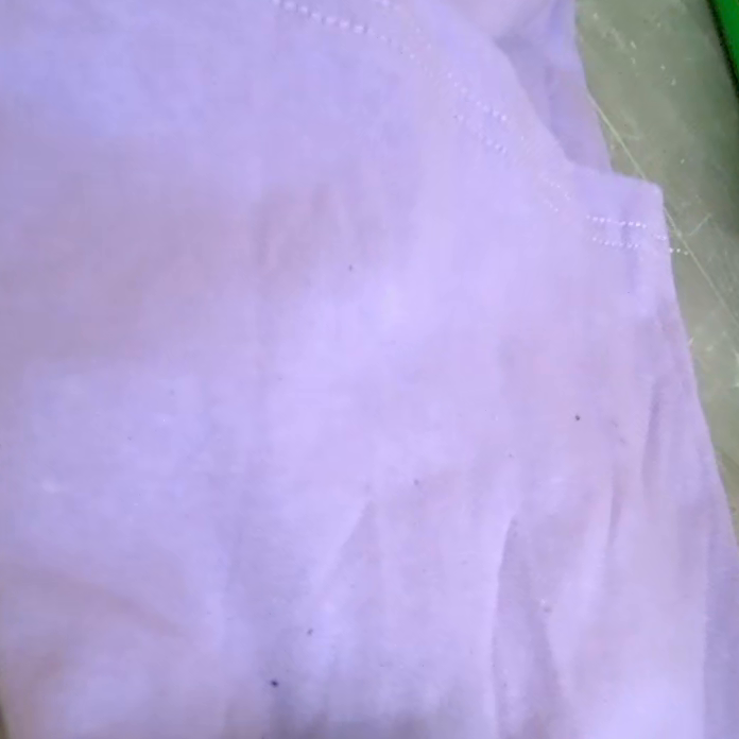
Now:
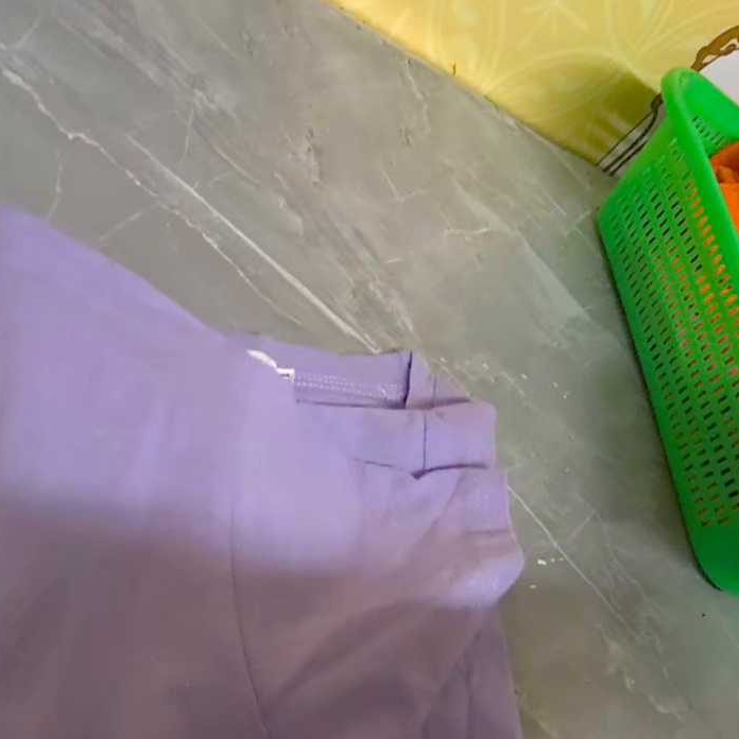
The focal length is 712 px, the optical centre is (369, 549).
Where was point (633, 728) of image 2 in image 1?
out of view
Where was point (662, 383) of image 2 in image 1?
out of view
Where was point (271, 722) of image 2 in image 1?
hidden
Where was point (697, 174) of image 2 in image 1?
out of view
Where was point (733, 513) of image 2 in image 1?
out of view
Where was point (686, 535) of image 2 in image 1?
out of view
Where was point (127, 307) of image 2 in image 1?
out of view
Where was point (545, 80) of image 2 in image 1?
out of view
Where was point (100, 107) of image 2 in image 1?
out of view
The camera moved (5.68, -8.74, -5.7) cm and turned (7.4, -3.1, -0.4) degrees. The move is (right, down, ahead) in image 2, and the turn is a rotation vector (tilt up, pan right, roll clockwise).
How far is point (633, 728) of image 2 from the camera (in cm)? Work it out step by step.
In image 1: out of view, so can't triangulate
Depth by eye ~ 36.7 cm
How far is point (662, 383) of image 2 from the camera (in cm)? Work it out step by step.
In image 1: out of view, so can't triangulate
Depth by eye ~ 48.2 cm
